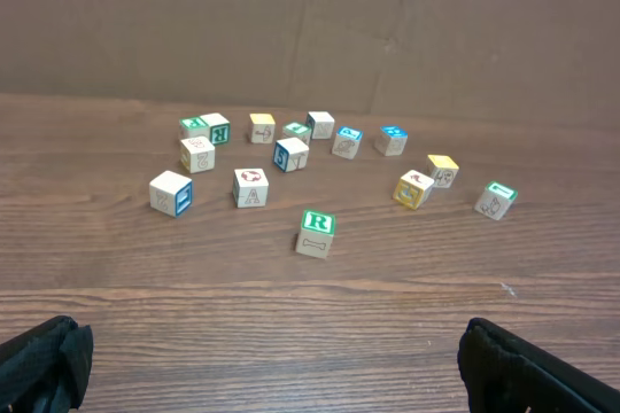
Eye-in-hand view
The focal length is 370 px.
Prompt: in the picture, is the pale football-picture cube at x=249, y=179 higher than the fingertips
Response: yes

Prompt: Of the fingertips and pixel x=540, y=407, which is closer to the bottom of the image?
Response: pixel x=540, y=407

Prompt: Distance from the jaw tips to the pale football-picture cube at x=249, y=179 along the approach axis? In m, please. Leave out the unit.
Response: 0.285

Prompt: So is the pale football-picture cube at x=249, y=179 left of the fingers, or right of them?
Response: left

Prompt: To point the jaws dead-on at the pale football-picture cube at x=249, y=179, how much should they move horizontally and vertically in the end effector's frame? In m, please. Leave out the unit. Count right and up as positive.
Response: (-0.013, -0.070)

